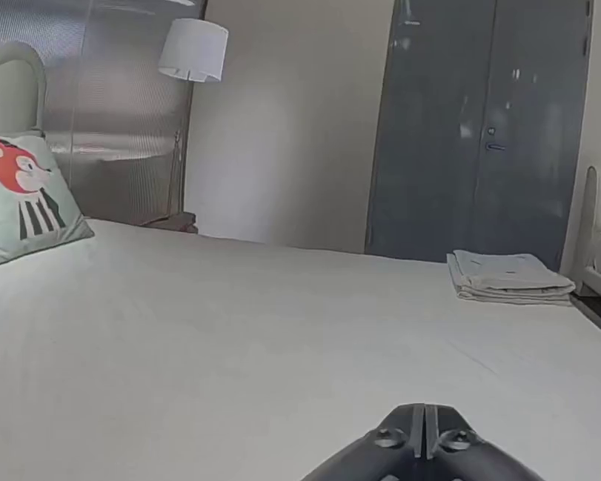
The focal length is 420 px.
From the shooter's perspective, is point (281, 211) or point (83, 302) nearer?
point (83, 302)

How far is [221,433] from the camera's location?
463 mm

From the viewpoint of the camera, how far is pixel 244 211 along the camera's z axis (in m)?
3.036

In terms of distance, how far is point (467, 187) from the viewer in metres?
2.674

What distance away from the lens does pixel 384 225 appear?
9.348 ft

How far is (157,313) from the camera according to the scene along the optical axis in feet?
2.575

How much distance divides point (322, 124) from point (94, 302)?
89.33 inches

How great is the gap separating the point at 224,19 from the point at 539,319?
2.913 m

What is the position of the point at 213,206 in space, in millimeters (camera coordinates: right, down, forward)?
(-647, -240, 3081)

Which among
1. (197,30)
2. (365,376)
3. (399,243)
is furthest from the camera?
(399,243)

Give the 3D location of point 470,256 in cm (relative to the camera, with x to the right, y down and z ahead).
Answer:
(49.9, 4.9, 117.5)

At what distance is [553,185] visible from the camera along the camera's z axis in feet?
8.290

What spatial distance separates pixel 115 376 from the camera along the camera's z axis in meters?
0.560

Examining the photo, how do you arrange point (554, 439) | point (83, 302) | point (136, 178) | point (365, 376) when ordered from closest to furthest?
point (554, 439), point (365, 376), point (83, 302), point (136, 178)

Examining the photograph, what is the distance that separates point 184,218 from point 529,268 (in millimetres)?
1629

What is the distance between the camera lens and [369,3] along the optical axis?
101.60 inches

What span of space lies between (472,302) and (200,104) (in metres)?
2.605

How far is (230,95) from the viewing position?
2.908 meters

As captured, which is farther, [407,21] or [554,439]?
[407,21]

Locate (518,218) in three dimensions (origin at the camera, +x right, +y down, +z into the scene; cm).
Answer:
(149.5, -15.3, 263.2)

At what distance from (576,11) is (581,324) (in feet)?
8.820

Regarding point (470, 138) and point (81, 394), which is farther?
point (470, 138)

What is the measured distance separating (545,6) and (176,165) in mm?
2834
